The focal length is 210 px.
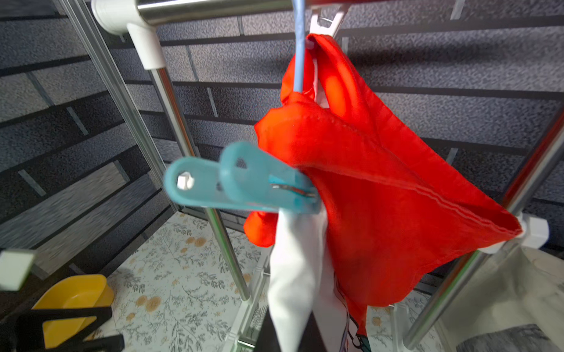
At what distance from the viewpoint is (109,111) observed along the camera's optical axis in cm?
62.6

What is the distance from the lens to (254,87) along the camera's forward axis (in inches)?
18.39

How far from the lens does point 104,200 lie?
2.147 feet

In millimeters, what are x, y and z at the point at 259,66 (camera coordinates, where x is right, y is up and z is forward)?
(-48, 216, 437)

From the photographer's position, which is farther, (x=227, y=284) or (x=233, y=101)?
(x=227, y=284)

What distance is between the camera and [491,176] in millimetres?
374

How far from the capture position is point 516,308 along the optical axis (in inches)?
11.35

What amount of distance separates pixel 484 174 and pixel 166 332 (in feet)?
2.57

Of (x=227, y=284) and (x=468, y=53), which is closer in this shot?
(x=468, y=53)

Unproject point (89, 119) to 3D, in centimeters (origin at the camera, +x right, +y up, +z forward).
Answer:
(-54.1, 14.6, 58.6)

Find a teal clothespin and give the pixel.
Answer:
(244, 181)

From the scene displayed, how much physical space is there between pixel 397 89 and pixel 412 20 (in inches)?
3.67

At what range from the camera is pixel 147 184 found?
0.78 metres

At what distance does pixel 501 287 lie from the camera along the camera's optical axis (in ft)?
1.02

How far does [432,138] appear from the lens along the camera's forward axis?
0.38 m

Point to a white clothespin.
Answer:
(324,19)

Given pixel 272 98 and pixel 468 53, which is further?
pixel 272 98

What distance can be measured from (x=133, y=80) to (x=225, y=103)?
0.31m

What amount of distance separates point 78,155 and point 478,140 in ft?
3.07
